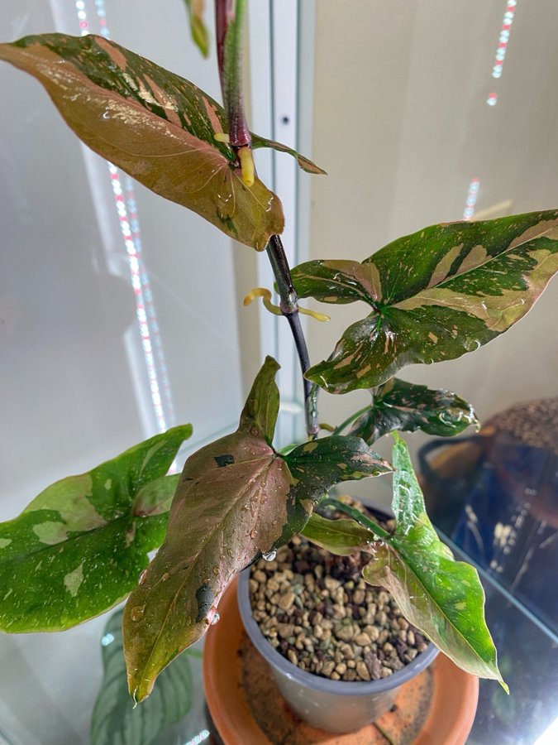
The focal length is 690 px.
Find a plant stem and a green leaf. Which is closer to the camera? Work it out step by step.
Plant stem: at (294, 324), depth ≈ 29.4 cm
Green leaf: at (228, 526), depth ≈ 26.7 cm
Depths: 26.7 < 29.4
Closer to the camera: green leaf
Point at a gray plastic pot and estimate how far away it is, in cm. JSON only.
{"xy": [324, 690], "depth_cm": 35.1}
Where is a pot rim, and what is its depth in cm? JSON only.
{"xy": [317, 679], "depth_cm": 35.4}
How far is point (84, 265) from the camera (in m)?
0.393
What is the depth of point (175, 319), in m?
0.453
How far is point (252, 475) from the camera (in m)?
0.283
